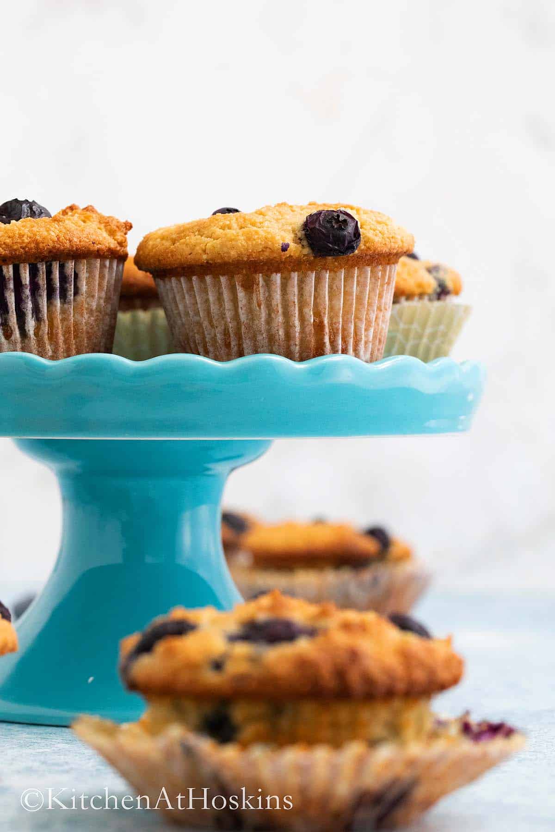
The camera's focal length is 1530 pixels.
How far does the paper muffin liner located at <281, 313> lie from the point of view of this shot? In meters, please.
0.414 m.
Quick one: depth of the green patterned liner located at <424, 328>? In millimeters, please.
492 mm.
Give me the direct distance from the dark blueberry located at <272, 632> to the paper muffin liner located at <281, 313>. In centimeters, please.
12.5 cm.
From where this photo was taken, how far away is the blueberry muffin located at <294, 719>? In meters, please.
0.307 m.
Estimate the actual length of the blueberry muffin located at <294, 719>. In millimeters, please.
88 mm.
